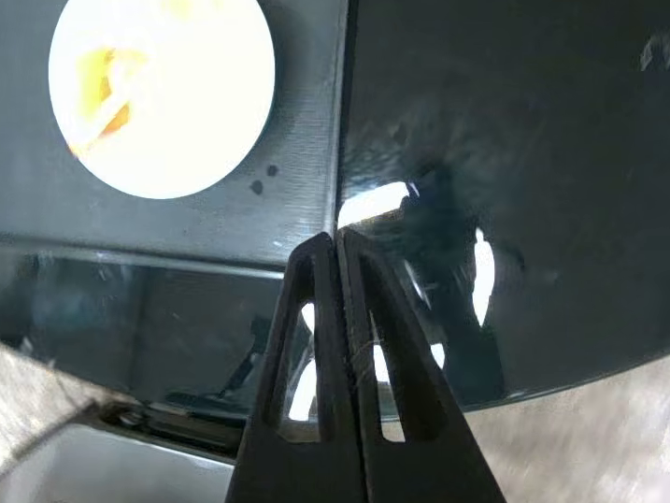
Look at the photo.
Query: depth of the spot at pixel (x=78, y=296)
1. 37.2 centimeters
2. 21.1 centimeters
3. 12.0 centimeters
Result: 1
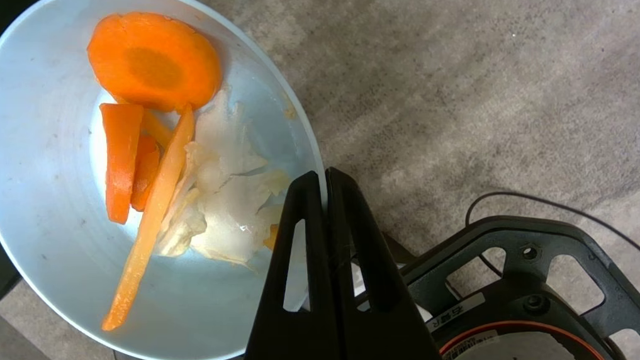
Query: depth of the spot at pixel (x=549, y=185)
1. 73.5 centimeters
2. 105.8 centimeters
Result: 1
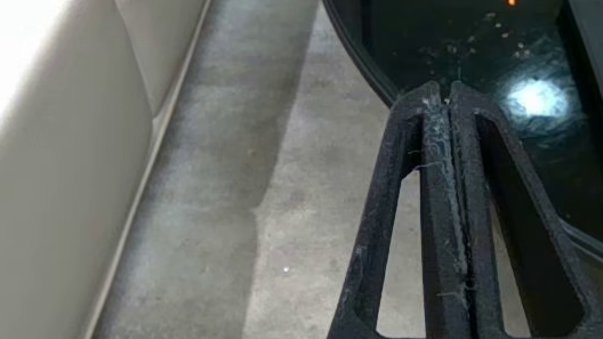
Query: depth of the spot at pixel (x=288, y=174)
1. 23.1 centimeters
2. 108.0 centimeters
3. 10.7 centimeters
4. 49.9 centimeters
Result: 2
